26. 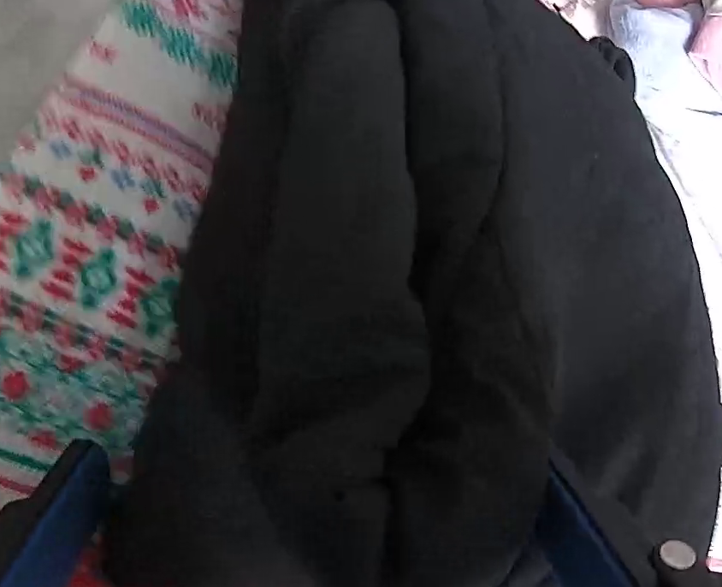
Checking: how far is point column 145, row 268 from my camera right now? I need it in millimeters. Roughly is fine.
120 millimeters.
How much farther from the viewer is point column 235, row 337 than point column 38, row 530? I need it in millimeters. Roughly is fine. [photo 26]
41 millimeters.
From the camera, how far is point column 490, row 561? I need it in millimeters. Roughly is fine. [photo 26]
84 millimeters.
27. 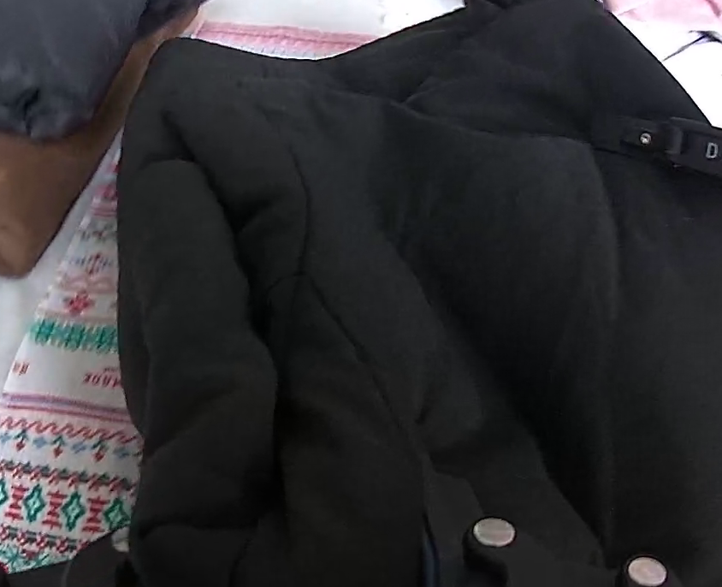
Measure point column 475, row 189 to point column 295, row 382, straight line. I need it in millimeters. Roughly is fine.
100 millimeters.
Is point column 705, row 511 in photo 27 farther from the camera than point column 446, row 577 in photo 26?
Yes.
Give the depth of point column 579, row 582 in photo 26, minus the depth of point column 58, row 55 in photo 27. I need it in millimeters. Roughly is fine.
-135 millimeters.
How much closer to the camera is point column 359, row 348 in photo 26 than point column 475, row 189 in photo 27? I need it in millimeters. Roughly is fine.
73 millimeters.
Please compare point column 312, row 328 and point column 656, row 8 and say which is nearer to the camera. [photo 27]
Point column 312, row 328.
